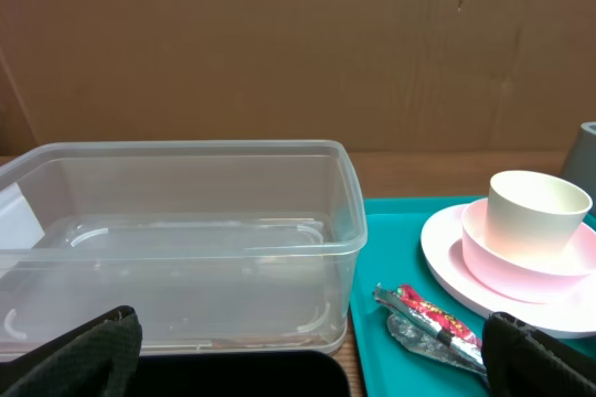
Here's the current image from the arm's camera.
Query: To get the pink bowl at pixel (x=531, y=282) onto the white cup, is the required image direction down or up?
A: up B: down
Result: A
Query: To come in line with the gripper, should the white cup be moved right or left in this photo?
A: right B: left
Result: B
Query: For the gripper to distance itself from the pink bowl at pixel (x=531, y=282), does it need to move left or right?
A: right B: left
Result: B
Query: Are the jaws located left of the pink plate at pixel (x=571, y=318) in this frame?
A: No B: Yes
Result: B
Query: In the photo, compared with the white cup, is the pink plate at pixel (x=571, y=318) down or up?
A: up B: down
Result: B
